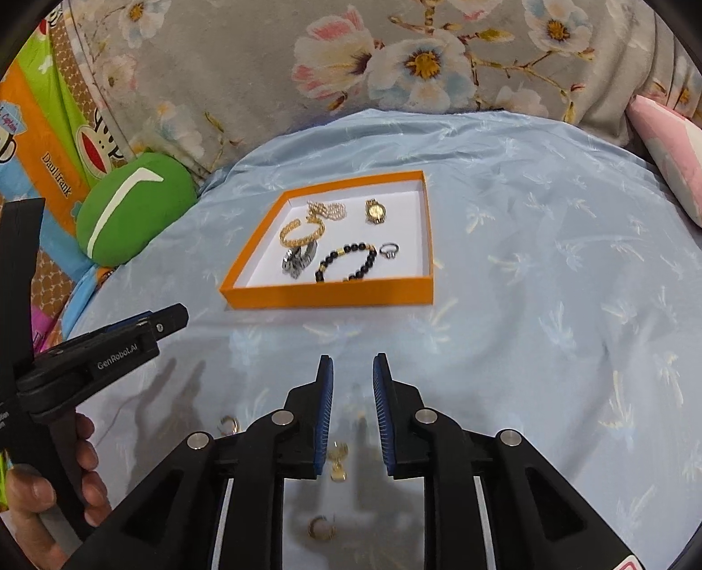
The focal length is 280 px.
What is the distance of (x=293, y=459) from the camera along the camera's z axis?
0.204ft

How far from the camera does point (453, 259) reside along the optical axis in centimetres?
25.4

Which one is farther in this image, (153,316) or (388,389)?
(153,316)

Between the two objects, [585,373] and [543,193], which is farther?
[543,193]

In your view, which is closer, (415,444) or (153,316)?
(415,444)

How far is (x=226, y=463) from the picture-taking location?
0.060 metres

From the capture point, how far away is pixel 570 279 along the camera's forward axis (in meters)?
0.198

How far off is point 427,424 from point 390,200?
0.326m

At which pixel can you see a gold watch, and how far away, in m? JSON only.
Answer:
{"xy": [376, 212], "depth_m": 0.323}

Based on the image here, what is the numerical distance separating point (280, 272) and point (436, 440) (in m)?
0.268

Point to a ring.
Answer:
[390, 250]

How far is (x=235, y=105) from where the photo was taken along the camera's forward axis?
1.595 ft

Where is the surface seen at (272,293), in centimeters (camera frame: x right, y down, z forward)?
(-7.1, 0.7, 24.6)

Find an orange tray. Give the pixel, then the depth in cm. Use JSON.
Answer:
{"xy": [328, 298], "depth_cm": 23.6}

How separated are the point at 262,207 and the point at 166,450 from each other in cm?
40.1

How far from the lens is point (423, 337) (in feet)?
0.658

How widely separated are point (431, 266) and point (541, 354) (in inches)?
4.32

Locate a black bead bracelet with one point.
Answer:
[369,264]

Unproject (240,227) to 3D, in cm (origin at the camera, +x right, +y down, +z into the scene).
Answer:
(-18.1, -9.7, 42.7)

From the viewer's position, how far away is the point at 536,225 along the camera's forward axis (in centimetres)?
25.2

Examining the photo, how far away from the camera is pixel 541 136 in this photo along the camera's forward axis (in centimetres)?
36.7
